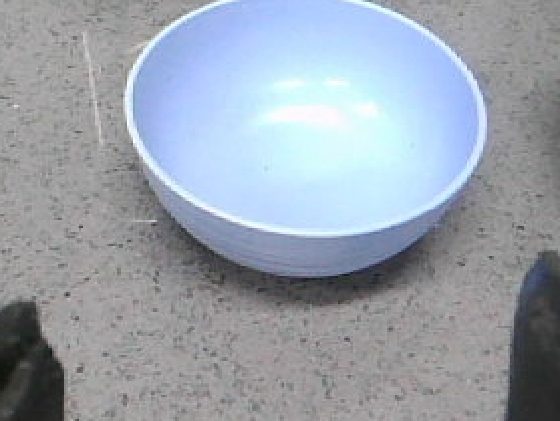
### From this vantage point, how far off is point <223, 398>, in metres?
0.335

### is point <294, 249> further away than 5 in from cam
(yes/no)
Yes.

